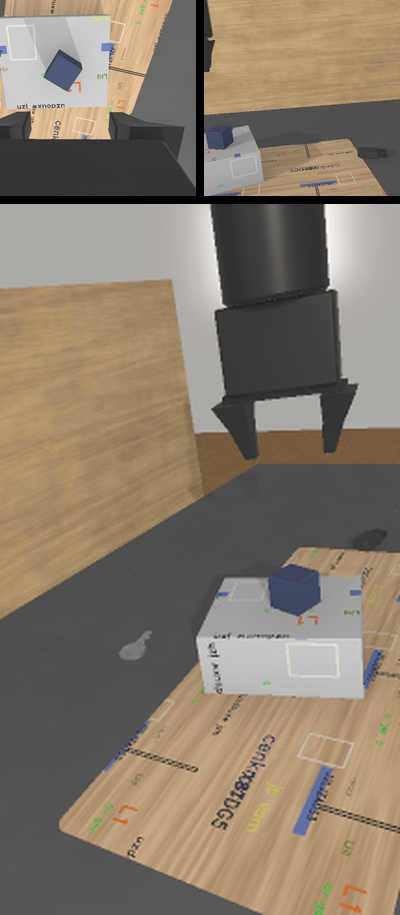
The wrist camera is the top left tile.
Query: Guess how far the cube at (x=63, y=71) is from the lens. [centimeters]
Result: Approximately 23.6 centimeters
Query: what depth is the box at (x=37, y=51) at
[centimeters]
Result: Approximately 25.5 centimeters
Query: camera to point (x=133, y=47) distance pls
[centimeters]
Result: Approximately 32.3 centimeters
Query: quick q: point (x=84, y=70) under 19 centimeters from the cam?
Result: No
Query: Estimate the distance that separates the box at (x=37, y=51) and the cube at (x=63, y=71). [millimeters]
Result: Approximately 45 millimeters
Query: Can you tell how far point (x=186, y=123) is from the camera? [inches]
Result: Approximately 15.0 inches
